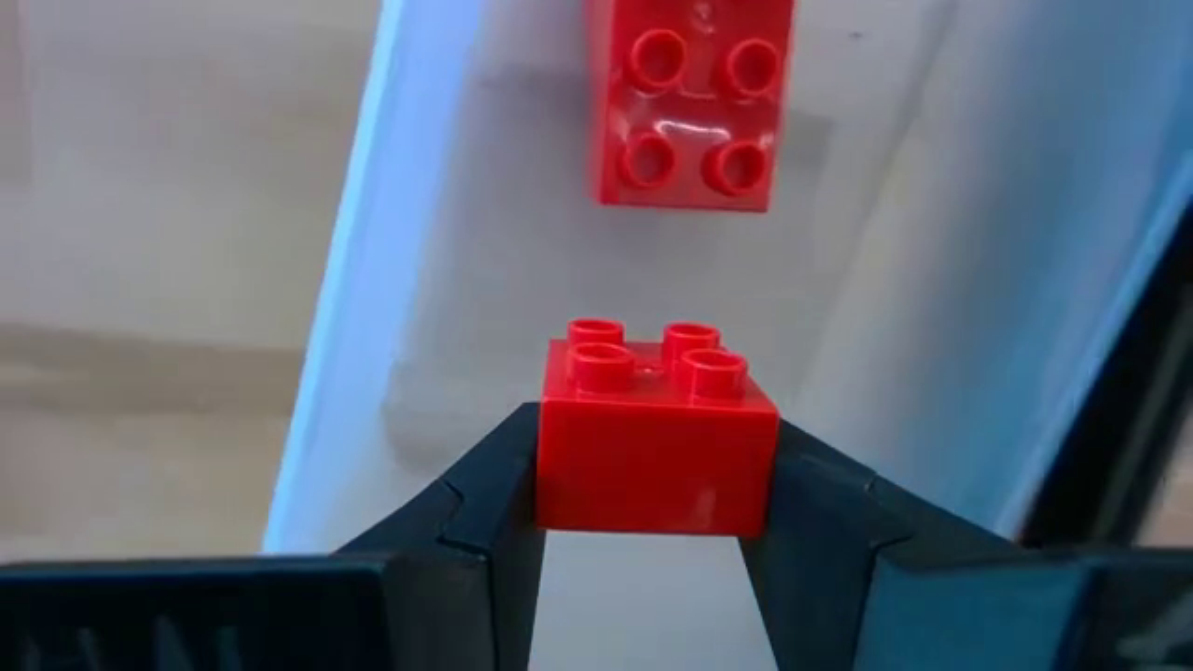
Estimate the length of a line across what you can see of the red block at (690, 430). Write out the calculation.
Actual size ≈ 3.2 cm
Edges: (540, 422), (778, 436)
Size in pixels = √((778 - 540)² + (436 - 422)²) = 238 px
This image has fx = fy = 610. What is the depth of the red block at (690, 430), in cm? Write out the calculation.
Distance from the camera = focal length × actual size / size in pixels = 610 × 3.2 / 238 = 8.2 cm
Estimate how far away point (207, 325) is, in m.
0.151
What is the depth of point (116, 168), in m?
0.140
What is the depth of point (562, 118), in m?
0.148
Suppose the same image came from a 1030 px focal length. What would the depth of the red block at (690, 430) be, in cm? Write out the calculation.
Distance from the camera = focal length × actual size / size in pixels = 1030 × 3.2 / 238 = 13.8 cm
